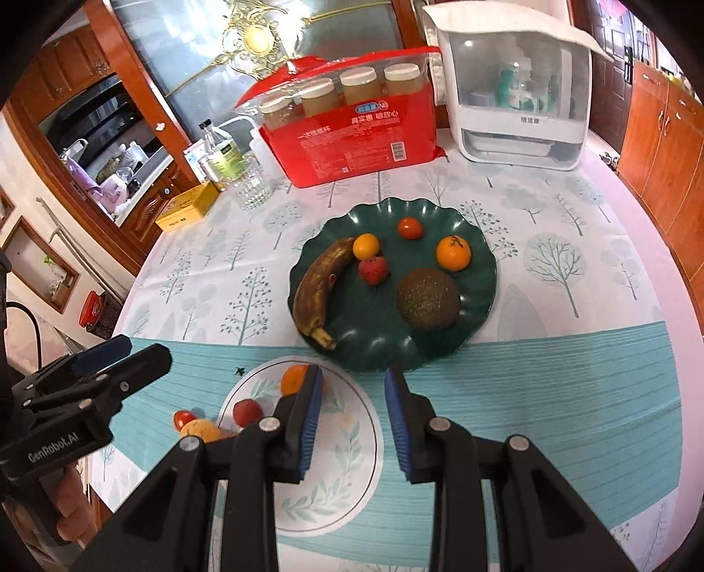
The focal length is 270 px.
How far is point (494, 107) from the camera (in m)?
0.286
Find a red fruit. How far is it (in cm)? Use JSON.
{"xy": [372, 269], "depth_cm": 28.9}
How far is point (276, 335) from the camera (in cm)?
32.1
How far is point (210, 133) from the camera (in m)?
0.461
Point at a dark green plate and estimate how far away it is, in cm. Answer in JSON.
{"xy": [365, 322], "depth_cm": 29.1}
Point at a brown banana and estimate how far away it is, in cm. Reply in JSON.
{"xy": [319, 279], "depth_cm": 29.6}
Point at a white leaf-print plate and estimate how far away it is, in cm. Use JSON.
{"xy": [343, 475], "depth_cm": 21.8}
